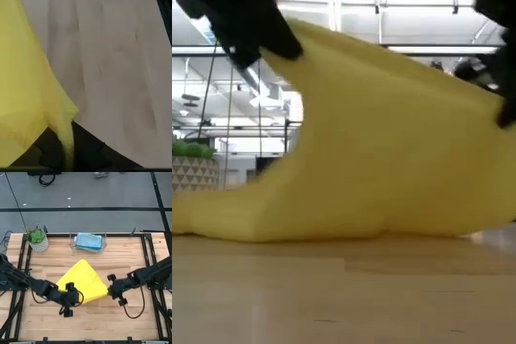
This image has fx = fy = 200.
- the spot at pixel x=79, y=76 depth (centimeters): 29
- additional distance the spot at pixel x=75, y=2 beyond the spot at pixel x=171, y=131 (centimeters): 7
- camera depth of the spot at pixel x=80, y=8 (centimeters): 35
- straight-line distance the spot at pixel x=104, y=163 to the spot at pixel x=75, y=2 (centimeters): 34
